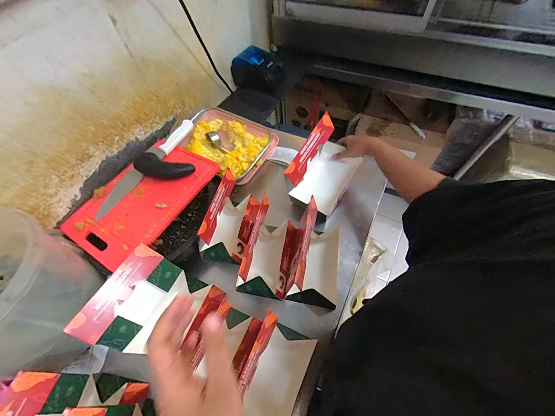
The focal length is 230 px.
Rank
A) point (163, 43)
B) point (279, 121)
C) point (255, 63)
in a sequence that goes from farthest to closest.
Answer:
point (279, 121) > point (255, 63) > point (163, 43)

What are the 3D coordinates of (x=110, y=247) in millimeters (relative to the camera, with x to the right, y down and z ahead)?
(-373, 89, 524)

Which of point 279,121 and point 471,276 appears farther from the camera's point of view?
point 279,121

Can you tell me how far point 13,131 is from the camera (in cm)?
43.8

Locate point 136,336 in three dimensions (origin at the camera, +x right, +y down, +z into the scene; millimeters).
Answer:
(-269, 245, 446)

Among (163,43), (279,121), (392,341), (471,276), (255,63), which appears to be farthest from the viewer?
(279,121)

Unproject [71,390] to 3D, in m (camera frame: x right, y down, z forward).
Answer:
(-0.350, 0.311, 0.398)

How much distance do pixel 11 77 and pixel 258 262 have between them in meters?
0.571

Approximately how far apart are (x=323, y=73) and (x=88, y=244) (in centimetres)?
108.0

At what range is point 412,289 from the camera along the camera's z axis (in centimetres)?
40.3

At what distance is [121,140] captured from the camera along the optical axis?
61.8 centimetres

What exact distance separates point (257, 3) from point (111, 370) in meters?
1.123

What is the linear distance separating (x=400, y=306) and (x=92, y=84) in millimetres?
777

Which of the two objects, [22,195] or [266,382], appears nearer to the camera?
[266,382]

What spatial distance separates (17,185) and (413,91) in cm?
122.3

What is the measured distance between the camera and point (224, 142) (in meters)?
0.759

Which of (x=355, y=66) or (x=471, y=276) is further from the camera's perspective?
(x=355, y=66)

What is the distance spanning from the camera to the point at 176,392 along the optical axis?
18.2 centimetres

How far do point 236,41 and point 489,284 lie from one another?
3.102 ft

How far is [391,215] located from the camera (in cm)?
143.2

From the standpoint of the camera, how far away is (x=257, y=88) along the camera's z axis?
0.909m

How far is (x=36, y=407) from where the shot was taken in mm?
356

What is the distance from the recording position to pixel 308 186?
2.173 ft
